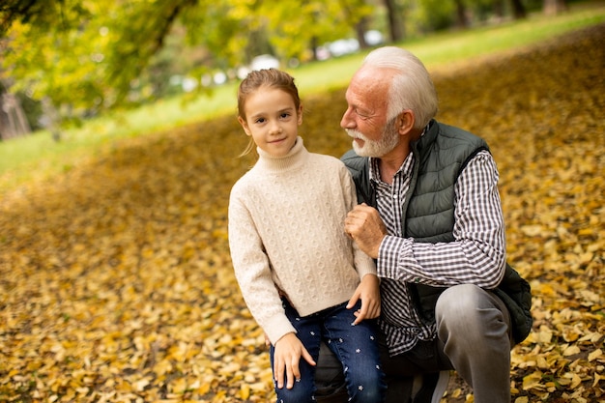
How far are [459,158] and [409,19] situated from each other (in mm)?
48301

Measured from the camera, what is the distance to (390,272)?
80.5 inches

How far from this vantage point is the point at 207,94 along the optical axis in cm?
1017

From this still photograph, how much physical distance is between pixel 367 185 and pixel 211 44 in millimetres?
9243

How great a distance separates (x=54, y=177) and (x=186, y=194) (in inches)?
188

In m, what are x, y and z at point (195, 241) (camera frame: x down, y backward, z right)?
(0.46, -5.79, -1.23)

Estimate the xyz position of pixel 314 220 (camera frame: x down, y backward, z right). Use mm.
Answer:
(86, -2230, 53)

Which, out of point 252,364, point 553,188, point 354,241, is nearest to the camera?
point 354,241

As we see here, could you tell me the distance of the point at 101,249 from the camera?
19.9ft

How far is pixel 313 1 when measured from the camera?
41.5ft

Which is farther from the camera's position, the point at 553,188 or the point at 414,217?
the point at 553,188

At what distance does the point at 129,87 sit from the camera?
9.43 m

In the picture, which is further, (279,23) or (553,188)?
(279,23)

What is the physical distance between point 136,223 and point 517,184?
4683mm

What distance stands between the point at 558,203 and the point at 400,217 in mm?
3098

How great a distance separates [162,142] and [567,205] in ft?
30.4

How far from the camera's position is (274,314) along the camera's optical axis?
2086 millimetres

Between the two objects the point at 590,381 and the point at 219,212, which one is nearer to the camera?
the point at 590,381

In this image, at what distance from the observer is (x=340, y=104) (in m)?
11.7

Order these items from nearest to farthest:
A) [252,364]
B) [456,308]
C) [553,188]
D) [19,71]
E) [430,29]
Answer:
[456,308] → [252,364] → [553,188] → [19,71] → [430,29]

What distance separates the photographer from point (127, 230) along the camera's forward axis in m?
6.50

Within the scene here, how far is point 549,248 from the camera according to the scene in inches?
157

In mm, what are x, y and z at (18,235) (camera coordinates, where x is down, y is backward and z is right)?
(474, -7066, -3978)
